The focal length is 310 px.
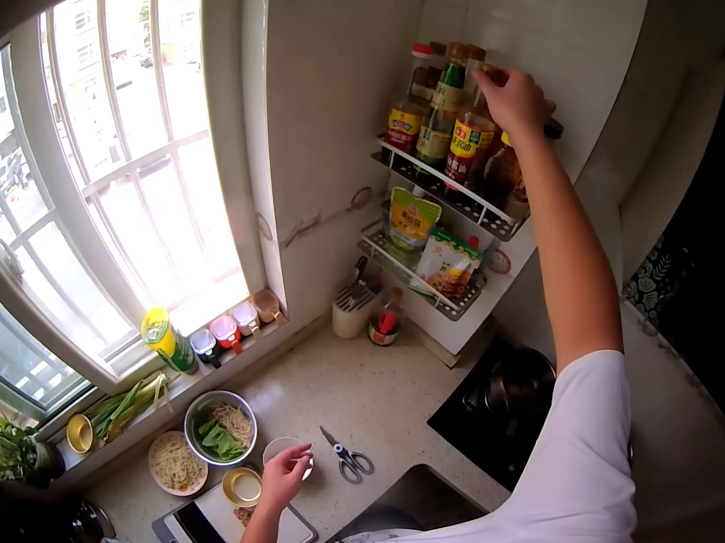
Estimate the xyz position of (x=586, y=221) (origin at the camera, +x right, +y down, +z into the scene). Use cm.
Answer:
(24.5, -5.4, 26.5)

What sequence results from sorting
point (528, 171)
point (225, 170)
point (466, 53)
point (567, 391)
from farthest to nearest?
point (225, 170)
point (466, 53)
point (528, 171)
point (567, 391)

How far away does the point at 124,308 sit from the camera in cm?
61.2

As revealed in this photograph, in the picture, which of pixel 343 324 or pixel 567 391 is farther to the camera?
pixel 343 324

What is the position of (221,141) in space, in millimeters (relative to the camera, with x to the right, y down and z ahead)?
(-251, -229, 464)

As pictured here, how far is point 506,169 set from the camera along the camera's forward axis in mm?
447

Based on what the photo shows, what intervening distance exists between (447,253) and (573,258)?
36.2cm

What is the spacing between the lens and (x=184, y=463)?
0.60 meters

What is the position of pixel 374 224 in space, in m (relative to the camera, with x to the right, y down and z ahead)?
(0.030, -0.123, 0.798)

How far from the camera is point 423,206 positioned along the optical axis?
63.6cm

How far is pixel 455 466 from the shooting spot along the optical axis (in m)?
0.74

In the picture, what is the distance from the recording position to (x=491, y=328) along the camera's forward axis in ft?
3.43

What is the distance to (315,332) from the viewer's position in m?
1.00

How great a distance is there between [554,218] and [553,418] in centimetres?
21.1

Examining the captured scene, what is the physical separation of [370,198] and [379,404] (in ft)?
1.95

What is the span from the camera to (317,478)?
692 millimetres

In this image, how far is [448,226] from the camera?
2.349ft

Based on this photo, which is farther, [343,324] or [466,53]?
[343,324]

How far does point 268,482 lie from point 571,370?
502 millimetres

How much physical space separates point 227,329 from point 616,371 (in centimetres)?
81.9

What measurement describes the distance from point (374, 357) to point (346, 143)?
0.68 meters

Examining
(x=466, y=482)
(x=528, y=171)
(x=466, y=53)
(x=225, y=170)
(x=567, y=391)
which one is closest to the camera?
(x=567, y=391)

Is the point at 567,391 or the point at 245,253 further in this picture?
the point at 245,253
